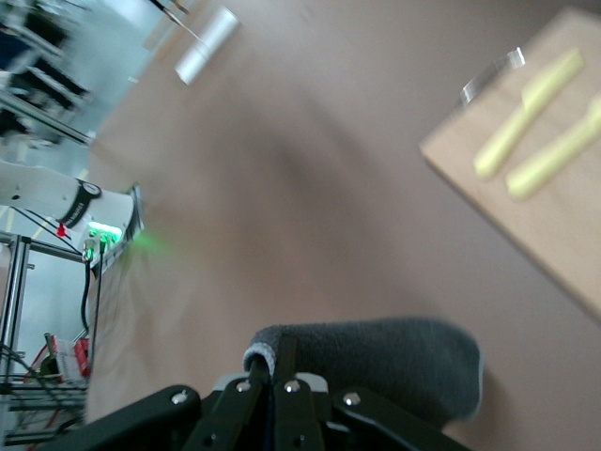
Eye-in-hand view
Depth reading at the cloth located at (x=395, y=362)?
A) 3.6 inches
B) 7.7 inches

B) 7.7 inches

Tell me if the spot at (x=178, y=348) is nearer to the camera than 65 inches.
A) No
B) Yes

B) Yes

How far off is the spot at (x=226, y=214) from whoever took this picture?
A) 28.9 inches
B) 52.5 inches

A) 28.9 inches

